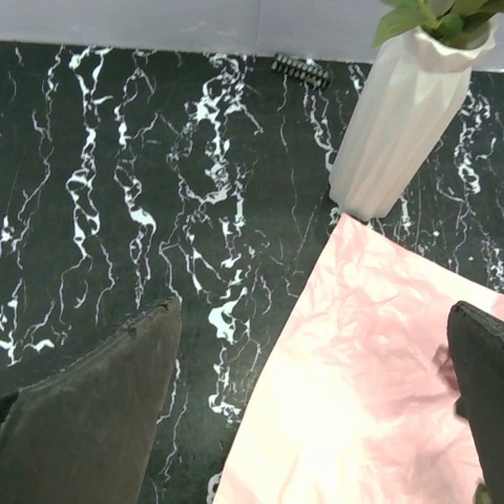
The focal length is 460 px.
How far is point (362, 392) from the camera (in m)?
0.442
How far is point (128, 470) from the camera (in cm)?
11.0
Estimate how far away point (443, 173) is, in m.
0.564
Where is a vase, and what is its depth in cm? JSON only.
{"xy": [412, 97], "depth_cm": 34.1}
